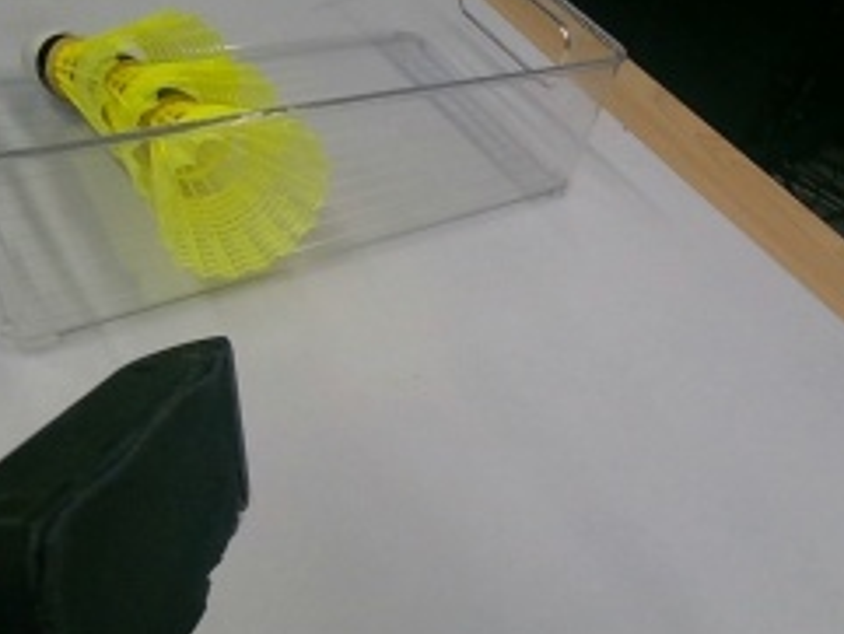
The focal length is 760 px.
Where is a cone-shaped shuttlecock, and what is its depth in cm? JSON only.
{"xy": [229, 176], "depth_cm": 24.5}
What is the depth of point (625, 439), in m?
0.291
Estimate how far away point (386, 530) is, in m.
0.239
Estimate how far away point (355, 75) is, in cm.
40.8
